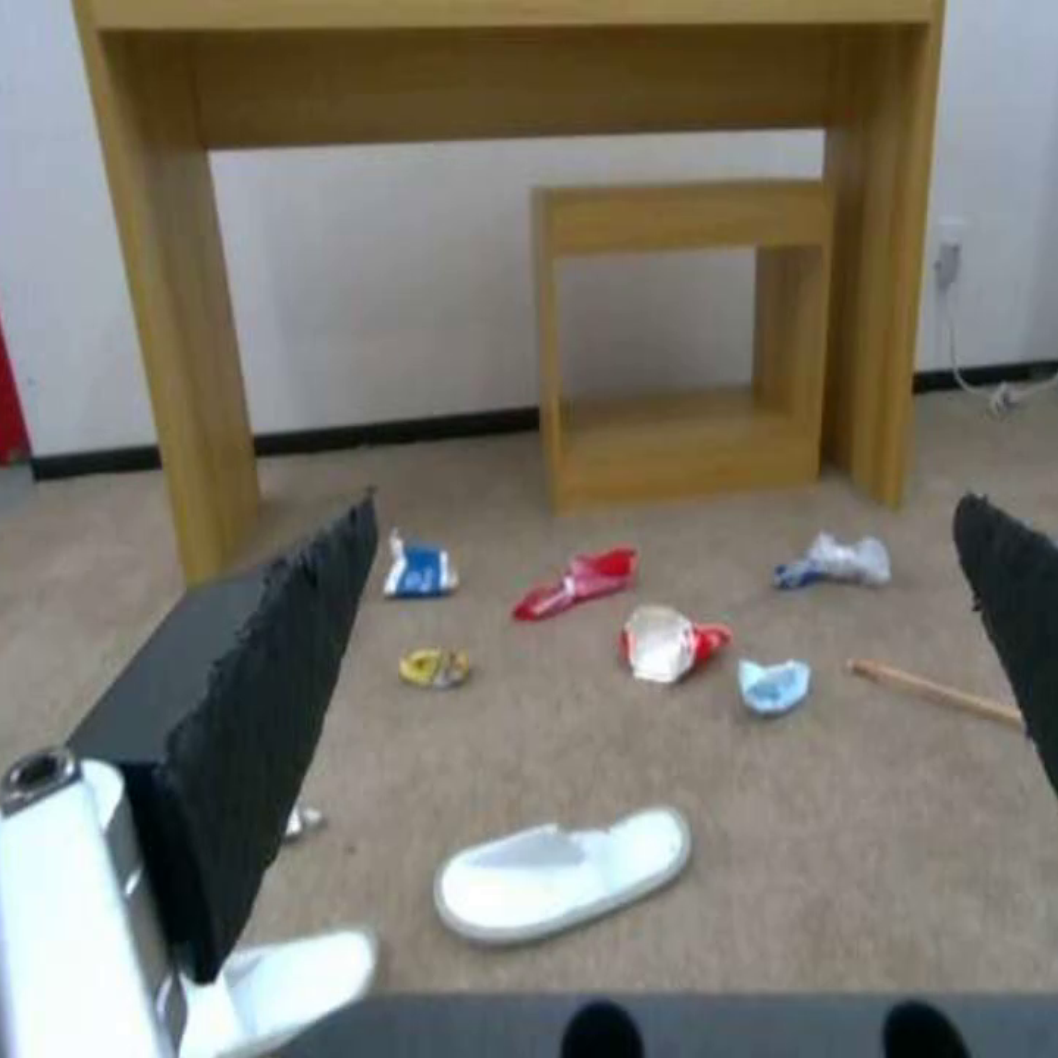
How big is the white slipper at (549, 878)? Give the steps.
Physical span: about 25.8 cm
Edges: (440, 913), (689, 834)
Span in pixels = sqrt((689 - 440)^2 + (913 - 834)^2) = 261 px
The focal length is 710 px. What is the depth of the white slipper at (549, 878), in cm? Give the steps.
Depth = focal length * physical span / span in pixels = 710 * 25.8 / 261 = 70.2 cm
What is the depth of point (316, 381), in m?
1.786
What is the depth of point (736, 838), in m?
0.769
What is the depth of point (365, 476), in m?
1.665
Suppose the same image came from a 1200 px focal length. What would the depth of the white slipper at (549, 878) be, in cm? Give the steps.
Depth = focal length * physical span / span in pixels = 1200 * 25.8 / 261 = 118.6 cm
